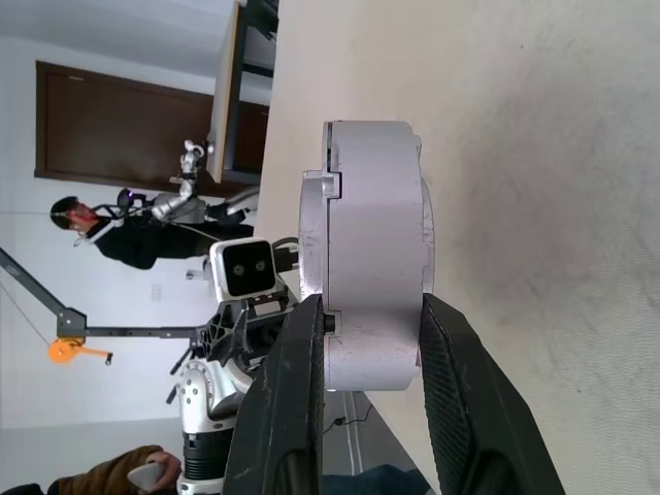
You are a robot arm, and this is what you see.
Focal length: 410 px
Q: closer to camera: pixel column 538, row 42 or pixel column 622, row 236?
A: Pixel column 622, row 236
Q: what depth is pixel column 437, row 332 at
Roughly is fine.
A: About 81 mm
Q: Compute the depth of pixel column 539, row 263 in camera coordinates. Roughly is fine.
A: About 153 mm
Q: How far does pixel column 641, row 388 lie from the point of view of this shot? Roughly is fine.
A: About 117 mm
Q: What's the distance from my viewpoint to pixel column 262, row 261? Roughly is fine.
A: About 285 mm
